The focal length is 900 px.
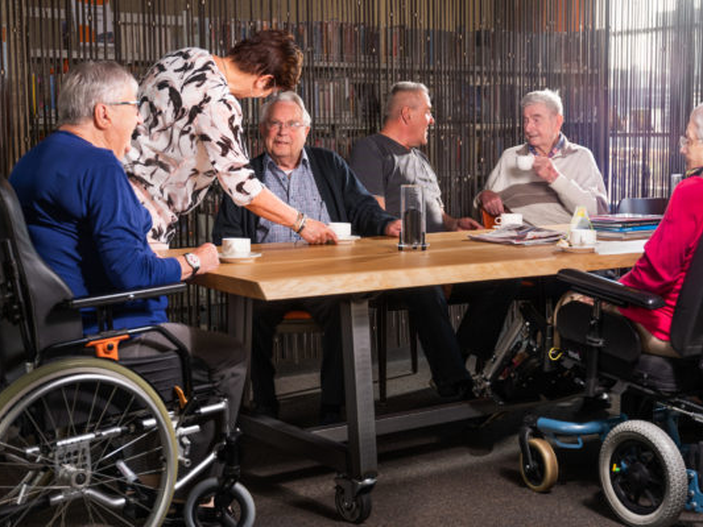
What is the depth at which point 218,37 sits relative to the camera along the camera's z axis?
4.09 meters

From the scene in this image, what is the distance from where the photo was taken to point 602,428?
2.66 meters

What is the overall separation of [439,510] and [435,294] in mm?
999

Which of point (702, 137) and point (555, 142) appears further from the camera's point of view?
point (555, 142)

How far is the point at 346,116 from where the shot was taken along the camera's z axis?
450 cm

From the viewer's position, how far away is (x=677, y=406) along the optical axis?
2.39 meters

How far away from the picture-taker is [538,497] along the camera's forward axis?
2683mm

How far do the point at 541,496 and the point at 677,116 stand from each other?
127 inches

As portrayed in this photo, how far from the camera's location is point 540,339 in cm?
321

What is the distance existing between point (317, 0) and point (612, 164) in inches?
76.5

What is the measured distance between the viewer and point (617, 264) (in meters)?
2.75

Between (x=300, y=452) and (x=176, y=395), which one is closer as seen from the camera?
(x=176, y=395)

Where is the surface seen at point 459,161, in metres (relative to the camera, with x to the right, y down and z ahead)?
(0.59, -0.55, 4.86)

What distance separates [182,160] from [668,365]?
1.57m

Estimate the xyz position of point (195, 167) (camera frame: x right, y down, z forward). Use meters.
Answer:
(-0.50, -0.30, 2.87)

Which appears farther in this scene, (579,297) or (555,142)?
(555,142)

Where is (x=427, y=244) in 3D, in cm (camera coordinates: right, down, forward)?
(26, -7, 308)

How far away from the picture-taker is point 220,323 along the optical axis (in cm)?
428

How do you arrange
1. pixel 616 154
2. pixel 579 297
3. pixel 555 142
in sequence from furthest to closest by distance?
pixel 616 154, pixel 555 142, pixel 579 297

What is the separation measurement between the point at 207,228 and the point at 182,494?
6.70ft

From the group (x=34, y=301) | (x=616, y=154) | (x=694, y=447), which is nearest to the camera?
(x=34, y=301)

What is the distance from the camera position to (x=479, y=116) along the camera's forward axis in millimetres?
4875

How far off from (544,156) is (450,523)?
2.30 meters
